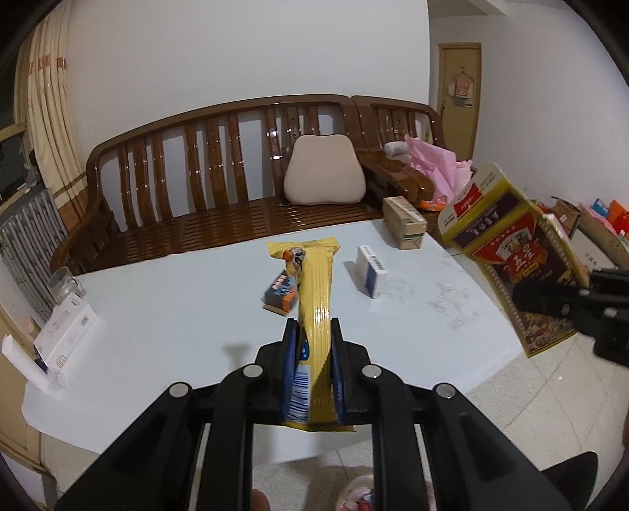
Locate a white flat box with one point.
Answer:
(64, 328)

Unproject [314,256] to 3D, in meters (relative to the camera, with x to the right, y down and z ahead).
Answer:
(0.001, -0.004, 0.117)

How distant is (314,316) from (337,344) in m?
0.01

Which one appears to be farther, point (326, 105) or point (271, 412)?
point (326, 105)

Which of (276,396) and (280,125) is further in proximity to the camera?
(280,125)

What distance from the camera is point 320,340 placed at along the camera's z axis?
9.8 centimetres

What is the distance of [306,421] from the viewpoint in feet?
0.29

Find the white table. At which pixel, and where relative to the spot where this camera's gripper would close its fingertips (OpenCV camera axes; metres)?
(176, 314), offset (-0.255, 0.060, 0.265)

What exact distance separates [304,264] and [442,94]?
12.078 feet

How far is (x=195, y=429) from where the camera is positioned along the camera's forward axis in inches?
2.38

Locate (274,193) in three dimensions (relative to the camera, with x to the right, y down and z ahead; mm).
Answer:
(-231, -425, 1406)

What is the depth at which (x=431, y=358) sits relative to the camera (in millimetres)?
317

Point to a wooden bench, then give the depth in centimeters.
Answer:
(219, 188), 119.9 centimeters

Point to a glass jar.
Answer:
(62, 284)

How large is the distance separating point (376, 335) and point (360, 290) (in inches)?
3.92

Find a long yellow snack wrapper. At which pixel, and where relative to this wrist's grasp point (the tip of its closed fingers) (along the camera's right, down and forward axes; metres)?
(315,282), offset (0.002, -0.026, -0.022)

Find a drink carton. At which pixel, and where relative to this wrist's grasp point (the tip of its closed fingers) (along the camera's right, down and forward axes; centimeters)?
[405, 222], offset (19.7, -12.4, 34.9)

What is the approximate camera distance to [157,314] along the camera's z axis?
0.39 m

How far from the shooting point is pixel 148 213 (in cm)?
114.6

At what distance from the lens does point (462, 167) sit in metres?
1.03

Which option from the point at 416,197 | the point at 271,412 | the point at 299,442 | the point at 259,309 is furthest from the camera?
the point at 416,197

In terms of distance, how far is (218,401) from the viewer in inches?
2.48

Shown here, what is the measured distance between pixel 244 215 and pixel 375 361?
1032 mm
